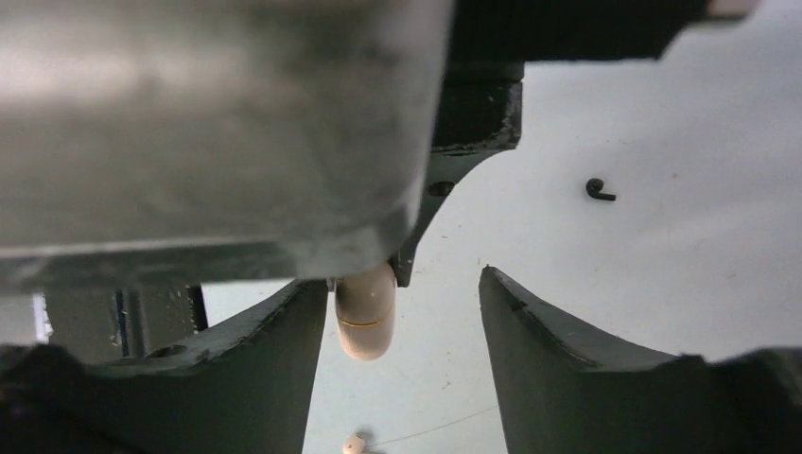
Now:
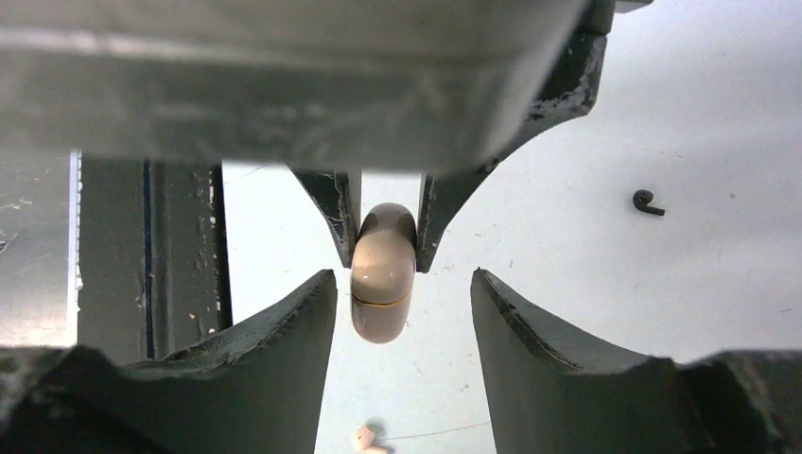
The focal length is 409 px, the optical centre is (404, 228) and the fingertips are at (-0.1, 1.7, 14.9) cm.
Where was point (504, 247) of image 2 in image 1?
[470, 246]
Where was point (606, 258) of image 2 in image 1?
[567, 246]
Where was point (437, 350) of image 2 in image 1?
[417, 352]
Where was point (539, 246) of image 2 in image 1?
[503, 241]
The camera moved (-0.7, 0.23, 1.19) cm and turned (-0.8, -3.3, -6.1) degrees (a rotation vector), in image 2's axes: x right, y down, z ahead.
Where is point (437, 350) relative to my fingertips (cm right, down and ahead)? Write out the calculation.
In image 1: (417, 352)
Lens distortion: small
With the camera's turn undone = (417, 352) rotated by (0.8, 3.3, 6.1) degrees = (428, 348)
Parallax in x = 428 - 437 = -9 px, too small to triangulate
Estimated depth ≈ 33.6 cm
Right of the camera = (x - centre x) * depth / focal length = (437 - 404) * 33.6 / 409 = 2.7 cm
Down from the camera = (y - centre y) * depth / focal length = (350 - 228) * 33.6 / 409 = 10.0 cm
From the fingertips = (right, down, depth) - fingertips = (2.7, 10.0, 33.6) - (-0.1, 1.7, 14.9) = (2.8, 8.3, 18.7) cm
Would closing now pinch that exact spot? no
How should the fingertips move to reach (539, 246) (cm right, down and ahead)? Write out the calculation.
In image 1: (503, 241)
Lens distortion: small
With the camera's turn undone = (503, 241) rotated by (0.8, 3.3, 6.1) degrees = (527, 247)
Parallax in x = 527 - 539 = -12 px
Pixels from centre = 527 - 404 = 123 px
Depth = (focal length * move right - pixels from centre * move ahead) / parallax = (409 * (-0.7) - 123 * 1.19) / (-12) = (-286.3 - 146.37) / (-12) = -432.67 / (-12) = 36.1 cm
Right of the camera = (x - centre x) * depth / focal length = (539 - 404) * 36.1 / 409 = 11.9 cm
Down from the camera = (y - centre y) * depth / focal length = (246 - 228) * 36.1 / 409 = 1.6 cm
From the fingertips = (right, down, depth) - fingertips = (11.9, 1.6, 36.1) - (-0.1, 1.7, 14.9) = (12.0, -0.1, 21.2) cm
Would closing now pinch that exact spot? no
